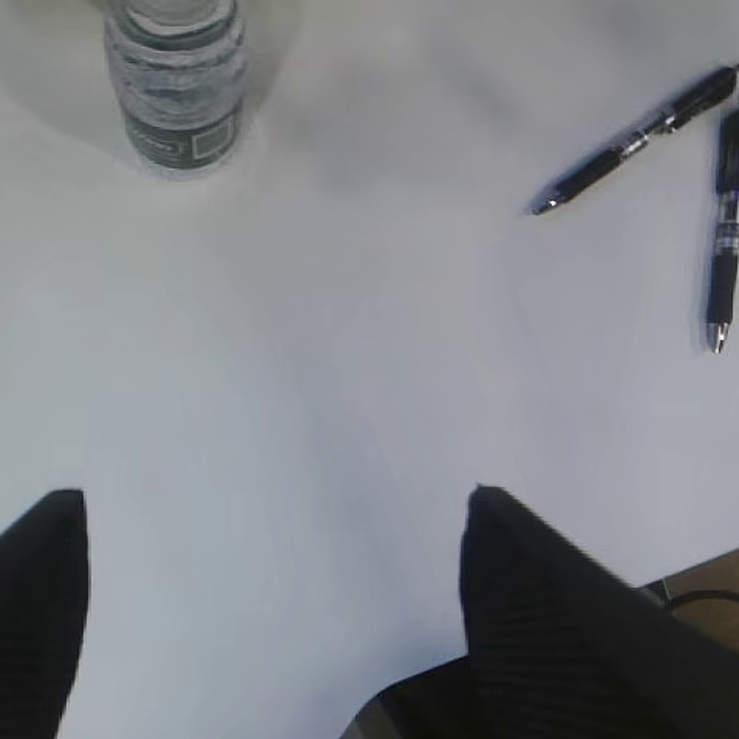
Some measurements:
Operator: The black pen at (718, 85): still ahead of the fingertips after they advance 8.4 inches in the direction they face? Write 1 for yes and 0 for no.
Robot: 1
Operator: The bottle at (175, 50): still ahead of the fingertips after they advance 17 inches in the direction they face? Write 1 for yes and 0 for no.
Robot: 0
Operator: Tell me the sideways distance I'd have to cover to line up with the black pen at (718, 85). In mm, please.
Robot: 247 millimetres to the right to line up with the black pen at (718, 85).
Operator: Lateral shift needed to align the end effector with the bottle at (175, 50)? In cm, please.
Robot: Something like 3.4 centimetres to the left.
